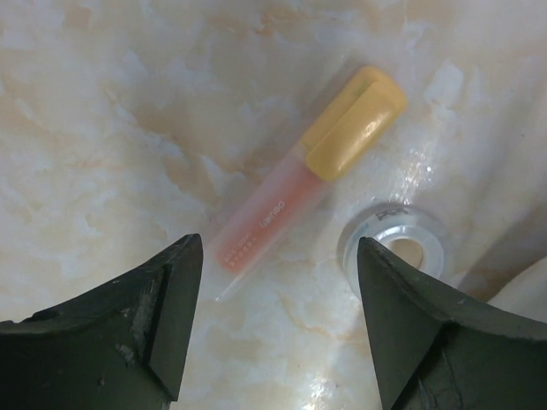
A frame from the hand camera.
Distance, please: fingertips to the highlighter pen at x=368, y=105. approx. 64 mm
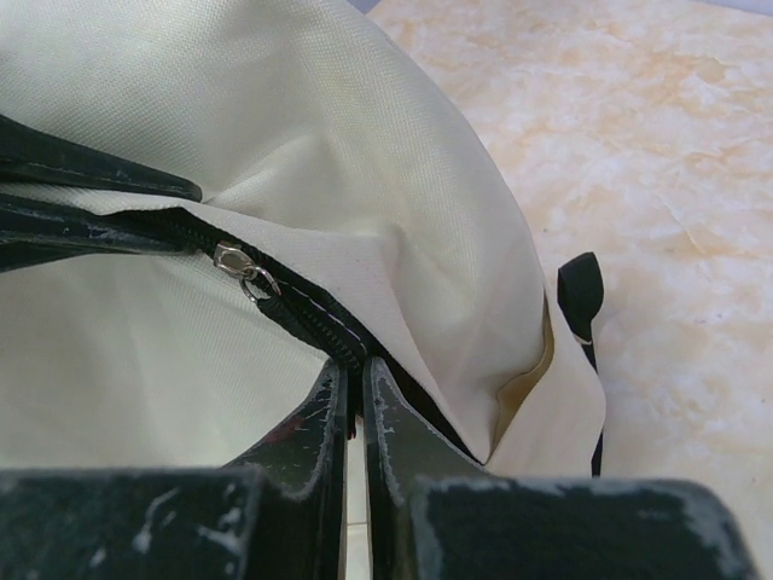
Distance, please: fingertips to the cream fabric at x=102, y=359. approx. 126 mm
